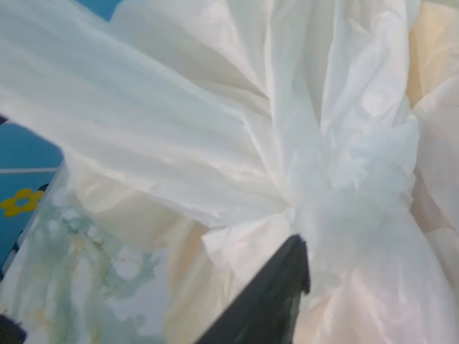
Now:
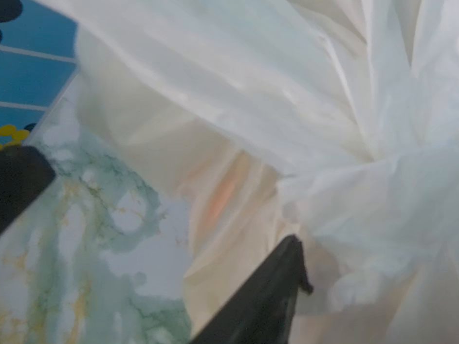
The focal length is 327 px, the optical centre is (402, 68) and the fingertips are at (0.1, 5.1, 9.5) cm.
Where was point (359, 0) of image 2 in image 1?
[265, 81]
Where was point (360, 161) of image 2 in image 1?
[275, 209]
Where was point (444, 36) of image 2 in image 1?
[349, 95]
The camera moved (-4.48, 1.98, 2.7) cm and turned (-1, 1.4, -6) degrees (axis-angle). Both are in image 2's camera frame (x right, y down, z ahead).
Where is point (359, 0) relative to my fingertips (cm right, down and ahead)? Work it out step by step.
In image 1: (265, 81)
Lens distortion: small
With the camera's turn undone = (265, 81) rotated by (1, -1.4, 6) degrees = (255, 60)
Parallax in x = 255 − 359 = -104 px
Pixels from centre = 255 − 402 = -147 px
Depth = (focal length × move right − pixels from centre × move ahead) / parallax = (327 × (-4.48) − (-147) × 2.7) / (-104) = (-1464.96 − (-396.9)) / (-104) = -1068.06 / (-104) = 10.3 cm
Right of the camera = (x − centre x) × depth / focal length = (359 − 402) × 10.3 / 327 = -1.4 cm
Down from the camera = (y − centre y) × depth / focal length = (0 − 68) × 10.3 / 327 = -2.1 cm
From the fingertips = (right, down, depth) − fingertips = (-1.4, -2.1, 10.3) − (0.1, 5.1, 9.5) = (-1.5, -7.2, 0.8) cm
Between the fingers? no
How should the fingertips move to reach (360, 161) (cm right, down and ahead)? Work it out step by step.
In image 1: (275, 209)
Lens distortion: small
With the camera's turn undone = (275, 209) rotated by (1, -1.4, 6) degrees = (253, 189)
Parallax in x = 253 − 360 = -107 px
Pixels from centre = 253 − 402 = -149 px
Depth = (focal length × move right − pixels from centre × move ahead) / parallax = (327 × (-4.48) − (-149) × 2.7) / (-107) = (-1464.96 − (-402.3)) / (-107) = -1062.66 / (-107) = 9.9 cm
Right of the camera = (x − centre x) × depth / focal length = (360 − 402) × 9.9 / 327 = -1.3 cm
Down from the camera = (y − centre y) × depth / focal length = (161 − 68) × 9.9 / 327 = 2.8 cm
From the fingertips = (right, down, depth) − fingertips = (-1.3, 2.8, 9.9) − (0.1, 5.1, 9.5) = (-1.4, -2.3, 0.4) cm
Between the fingers? no
